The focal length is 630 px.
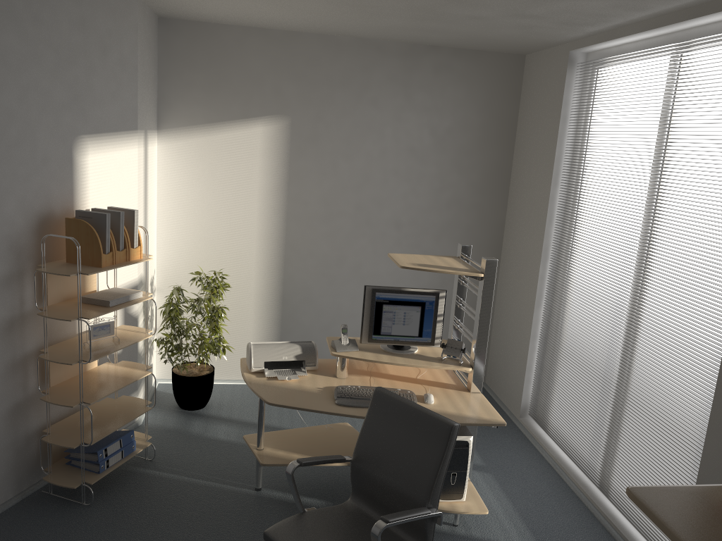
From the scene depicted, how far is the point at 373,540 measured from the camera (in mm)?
2371

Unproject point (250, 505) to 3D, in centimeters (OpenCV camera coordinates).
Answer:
(-66, 141, 374)

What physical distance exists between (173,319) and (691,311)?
347 centimetres

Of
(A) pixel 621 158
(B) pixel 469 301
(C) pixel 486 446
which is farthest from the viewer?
(B) pixel 469 301

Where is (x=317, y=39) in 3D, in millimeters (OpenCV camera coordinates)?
(-348, -1853, 5017)

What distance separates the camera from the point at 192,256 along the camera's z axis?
17.2 ft

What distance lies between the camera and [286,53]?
5004mm

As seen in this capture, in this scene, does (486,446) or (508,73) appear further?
(508,73)

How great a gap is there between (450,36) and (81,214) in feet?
9.56

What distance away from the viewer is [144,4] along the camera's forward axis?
168 inches

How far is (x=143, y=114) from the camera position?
4.38 meters

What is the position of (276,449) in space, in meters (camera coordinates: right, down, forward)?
(-0.52, 1.11, 3.87)

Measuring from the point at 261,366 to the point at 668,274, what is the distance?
2.41 meters

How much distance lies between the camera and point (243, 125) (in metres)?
5.07

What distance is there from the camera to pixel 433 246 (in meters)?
5.54

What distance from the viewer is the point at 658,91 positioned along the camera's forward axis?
3789 millimetres

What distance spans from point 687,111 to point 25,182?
3590 millimetres

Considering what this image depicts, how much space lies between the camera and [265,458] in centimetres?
375

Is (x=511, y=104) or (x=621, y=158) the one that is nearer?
(x=621, y=158)

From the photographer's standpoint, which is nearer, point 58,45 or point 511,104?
point 58,45

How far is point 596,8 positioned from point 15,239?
3.41m

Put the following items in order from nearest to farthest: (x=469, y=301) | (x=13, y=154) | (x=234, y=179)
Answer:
(x=13, y=154) < (x=234, y=179) < (x=469, y=301)

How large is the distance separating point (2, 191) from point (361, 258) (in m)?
2.91
